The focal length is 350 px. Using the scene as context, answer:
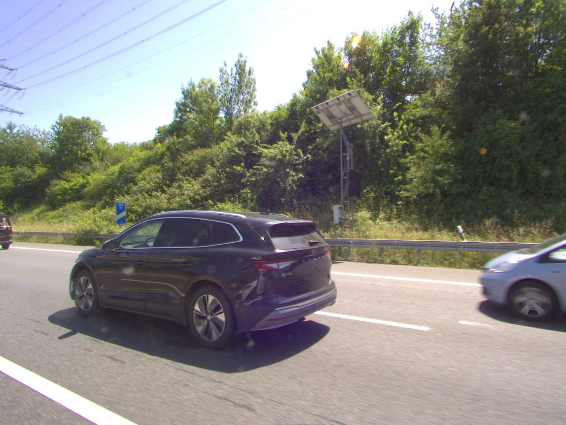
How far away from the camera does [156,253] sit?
476 cm

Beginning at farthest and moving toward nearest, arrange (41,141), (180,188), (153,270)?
(41,141) → (180,188) → (153,270)

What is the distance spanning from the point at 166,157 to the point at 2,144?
3622 centimetres

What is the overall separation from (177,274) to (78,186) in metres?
38.6

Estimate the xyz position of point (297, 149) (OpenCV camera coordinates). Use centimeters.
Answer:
(91, -374, 2168)

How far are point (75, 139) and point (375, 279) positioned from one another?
48.2m

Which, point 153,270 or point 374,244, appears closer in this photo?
point 153,270

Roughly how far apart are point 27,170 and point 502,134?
51226mm

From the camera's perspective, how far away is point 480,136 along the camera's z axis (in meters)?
15.1

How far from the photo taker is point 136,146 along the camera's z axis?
133 ft

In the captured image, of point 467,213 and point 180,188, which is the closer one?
point 467,213

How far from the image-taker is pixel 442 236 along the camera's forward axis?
1214cm

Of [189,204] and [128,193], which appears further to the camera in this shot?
[128,193]

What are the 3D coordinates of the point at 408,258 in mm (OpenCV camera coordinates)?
(4395, 1545, 11873)

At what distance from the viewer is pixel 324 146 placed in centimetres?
2006

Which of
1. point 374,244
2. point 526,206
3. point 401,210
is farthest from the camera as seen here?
point 401,210

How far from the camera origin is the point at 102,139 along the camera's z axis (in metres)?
45.8

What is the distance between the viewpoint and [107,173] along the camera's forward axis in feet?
117

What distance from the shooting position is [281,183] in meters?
19.6

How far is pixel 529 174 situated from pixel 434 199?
12.7 ft

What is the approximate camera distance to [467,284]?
779cm

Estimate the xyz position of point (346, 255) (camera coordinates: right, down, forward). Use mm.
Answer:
(2488, 1603, 13475)

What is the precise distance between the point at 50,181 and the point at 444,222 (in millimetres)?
47937
